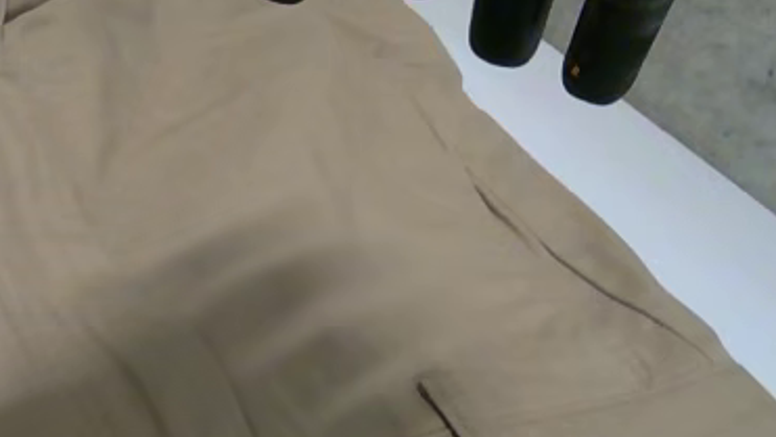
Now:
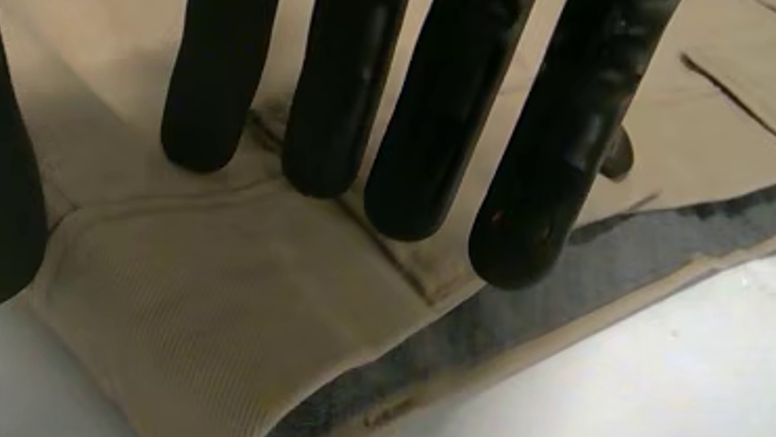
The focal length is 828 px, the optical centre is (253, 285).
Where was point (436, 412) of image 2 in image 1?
out of view
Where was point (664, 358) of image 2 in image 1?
out of view
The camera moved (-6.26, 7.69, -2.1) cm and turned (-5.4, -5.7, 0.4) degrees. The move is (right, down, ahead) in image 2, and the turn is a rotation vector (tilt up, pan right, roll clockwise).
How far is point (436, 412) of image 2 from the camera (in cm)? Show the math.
Match in image 1: out of view, so can't triangulate
Depth by eye ≈ 14.8 cm
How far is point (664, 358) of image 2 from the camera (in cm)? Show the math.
Match in image 1: out of view, so can't triangulate
Depth by eye ≈ 18.2 cm
